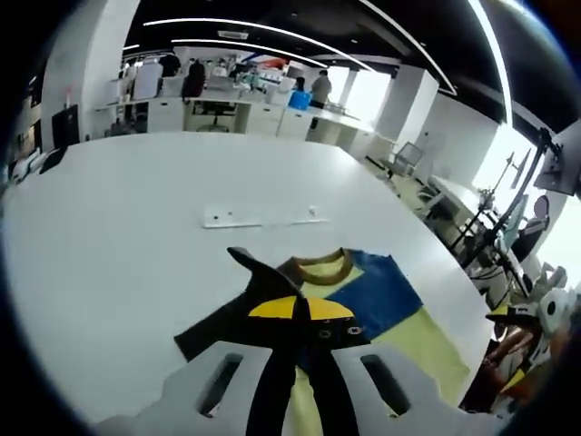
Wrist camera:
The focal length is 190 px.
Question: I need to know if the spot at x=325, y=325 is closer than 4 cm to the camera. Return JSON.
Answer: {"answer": false}

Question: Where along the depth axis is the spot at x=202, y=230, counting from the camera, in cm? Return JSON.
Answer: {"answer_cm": 33.4}

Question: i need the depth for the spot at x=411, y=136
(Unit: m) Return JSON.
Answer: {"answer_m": 3.639}

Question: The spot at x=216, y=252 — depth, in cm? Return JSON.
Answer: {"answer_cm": 30.7}

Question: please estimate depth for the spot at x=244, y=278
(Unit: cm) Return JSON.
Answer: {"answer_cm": 28.7}

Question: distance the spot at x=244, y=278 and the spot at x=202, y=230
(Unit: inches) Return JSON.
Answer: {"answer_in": 5.1}

